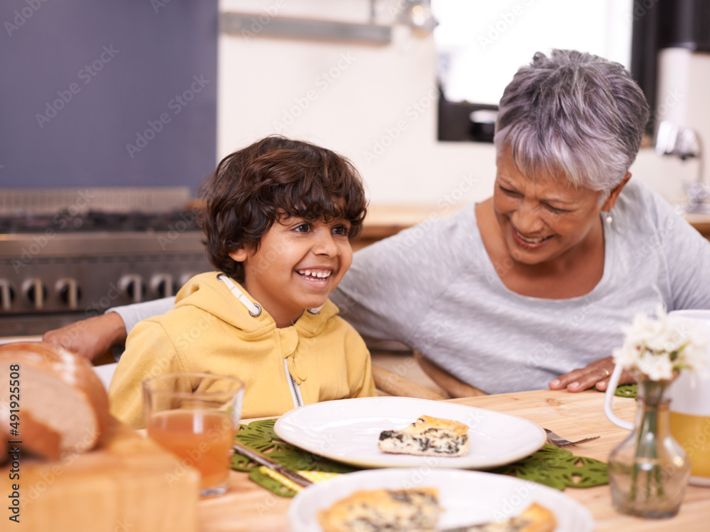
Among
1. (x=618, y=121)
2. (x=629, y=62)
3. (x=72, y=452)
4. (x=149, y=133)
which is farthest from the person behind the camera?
(x=629, y=62)

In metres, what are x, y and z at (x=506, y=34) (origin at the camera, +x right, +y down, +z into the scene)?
(0.72, -1.10, 3.51)

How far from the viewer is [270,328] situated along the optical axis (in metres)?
1.24

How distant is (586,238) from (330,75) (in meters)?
1.86

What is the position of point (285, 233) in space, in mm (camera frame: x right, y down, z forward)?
(-120, -56, 1269)

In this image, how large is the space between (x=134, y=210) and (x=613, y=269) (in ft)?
6.23

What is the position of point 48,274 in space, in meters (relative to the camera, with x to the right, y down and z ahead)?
(-0.88, 0.02, 2.14)

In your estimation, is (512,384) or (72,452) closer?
(72,452)

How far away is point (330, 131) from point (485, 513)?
2.67 metres

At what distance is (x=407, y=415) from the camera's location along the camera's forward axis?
100 cm

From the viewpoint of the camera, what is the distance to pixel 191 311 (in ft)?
3.96

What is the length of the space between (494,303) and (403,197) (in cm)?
188

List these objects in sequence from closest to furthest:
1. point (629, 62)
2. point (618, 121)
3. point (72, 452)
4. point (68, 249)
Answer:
point (72, 452) → point (618, 121) → point (68, 249) → point (629, 62)

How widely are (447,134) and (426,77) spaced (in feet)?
0.92

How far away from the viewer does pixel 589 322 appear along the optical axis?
155cm

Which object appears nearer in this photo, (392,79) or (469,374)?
(469,374)

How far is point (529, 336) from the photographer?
1.55 m

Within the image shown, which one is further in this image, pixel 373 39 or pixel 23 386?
pixel 373 39

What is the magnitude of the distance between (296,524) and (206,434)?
6.5 inches

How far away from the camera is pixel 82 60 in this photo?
109 inches

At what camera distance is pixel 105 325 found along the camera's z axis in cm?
131

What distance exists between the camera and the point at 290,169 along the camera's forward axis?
50.3 inches

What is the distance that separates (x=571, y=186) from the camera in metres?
1.37
